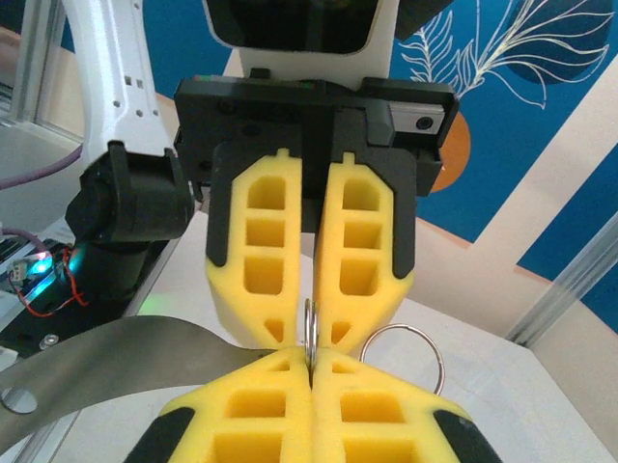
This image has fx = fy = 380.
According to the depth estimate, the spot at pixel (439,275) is 75.2 cm from the camera.
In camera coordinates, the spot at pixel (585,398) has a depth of 65.8 cm.
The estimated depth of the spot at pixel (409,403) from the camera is 6.6 cm.
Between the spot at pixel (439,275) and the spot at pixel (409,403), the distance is 73.1 cm.
